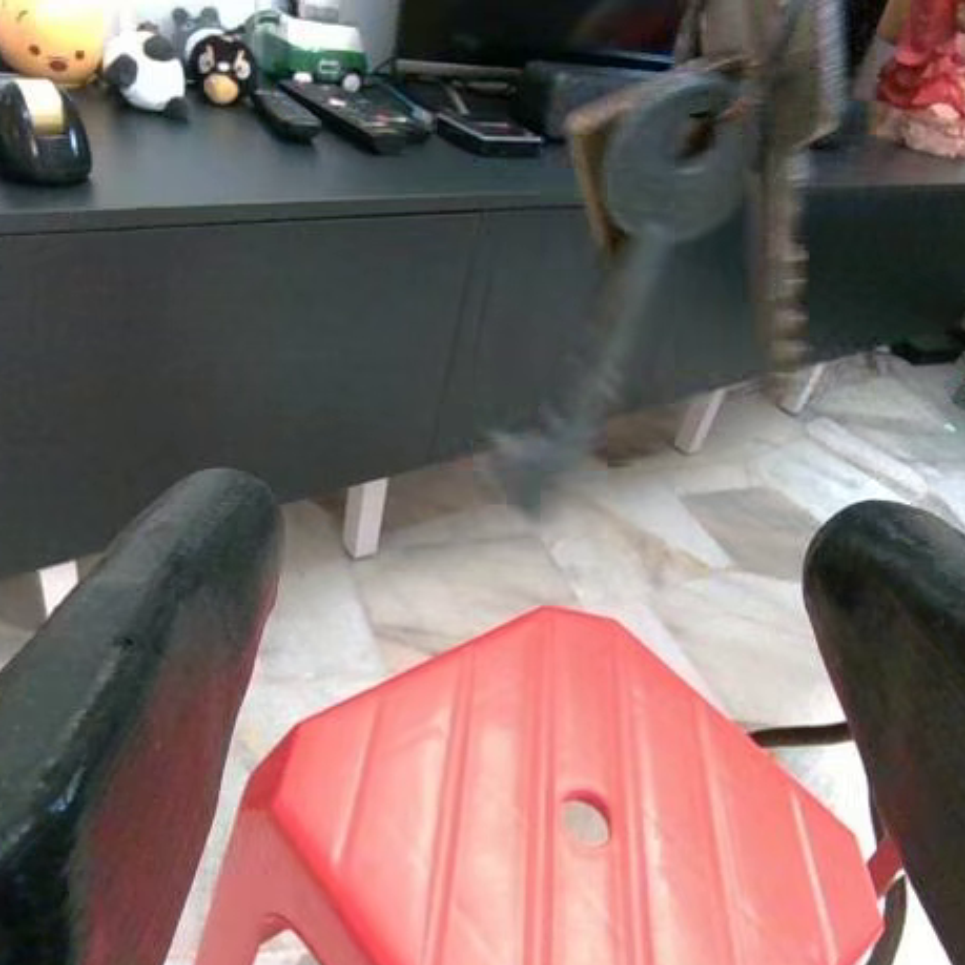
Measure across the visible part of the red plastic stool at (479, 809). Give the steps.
Physical span ≈ 33.6 cm
Edges: (240, 809), (823, 809)
Span in pixels = 823 - 240 = 583 px
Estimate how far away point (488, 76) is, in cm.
111.6
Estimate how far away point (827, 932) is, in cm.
43.6
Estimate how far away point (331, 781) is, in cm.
45.0
